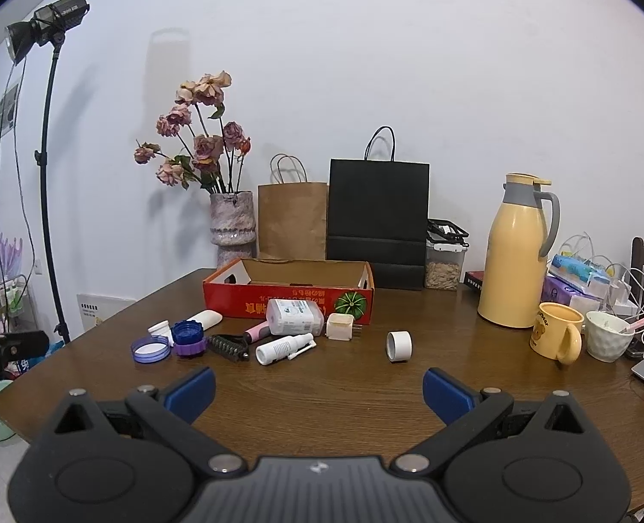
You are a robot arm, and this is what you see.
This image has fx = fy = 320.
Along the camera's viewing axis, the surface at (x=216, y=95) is 61 centimeters out.
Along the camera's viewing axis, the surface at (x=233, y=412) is 33 centimeters out.
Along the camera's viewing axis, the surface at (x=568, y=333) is 40 centimeters out.
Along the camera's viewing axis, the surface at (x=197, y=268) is 105 centimeters out.
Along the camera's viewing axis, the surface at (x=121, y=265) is 111 centimeters out.
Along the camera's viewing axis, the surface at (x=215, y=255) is 102 centimeters out.
